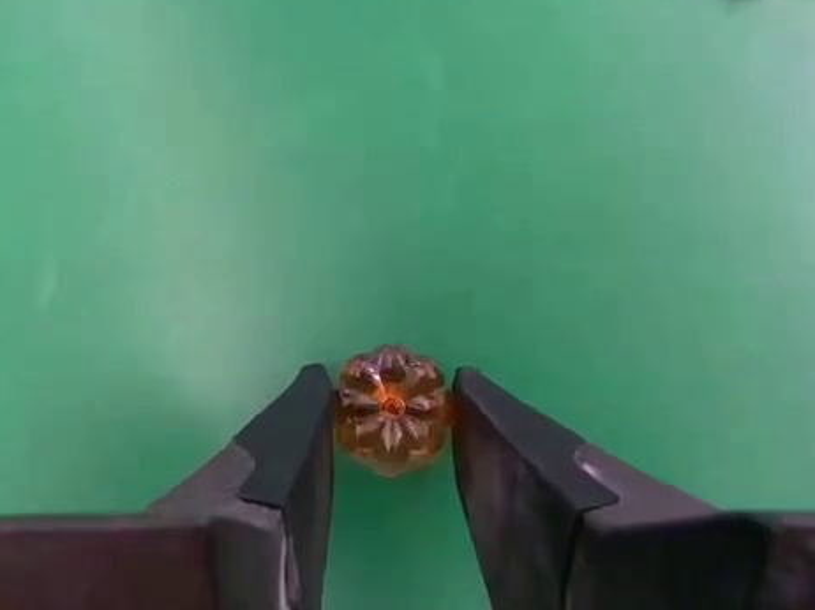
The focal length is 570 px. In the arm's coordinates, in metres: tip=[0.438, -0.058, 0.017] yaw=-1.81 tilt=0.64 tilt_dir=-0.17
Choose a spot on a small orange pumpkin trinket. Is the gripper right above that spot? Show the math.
Small orange pumpkin trinket: at (392, 409)
Going straight down, the gripper lands at: (393, 398)
Gap right in the image: about 0.000 m
Gap up in the image: about -0.003 m
Image right, in the arm's axes = (cos(yaw), sin(yaw)) = (cos(-1.81), sin(-1.81)) = (-0.237, -0.972)
Image up, in the arm's axes = (-sin(yaw), cos(yaw)) = (0.972, -0.237)
Move = gap right * image right + gap up * image up = 0.000 * (-0.237, -0.972) + (-0.003) * (0.972, -0.237) = (-0.003, 0.001) m
Target = tip + move = (0.438, -0.058) + (-0.003, 0.001) = (0.435, -0.057) m
Length of the move = sqrt((-0.003)^2 + 0.001^2) = 0.003 m
Lined up (within 0.02 m)? 0.003 < 0.02, so yes
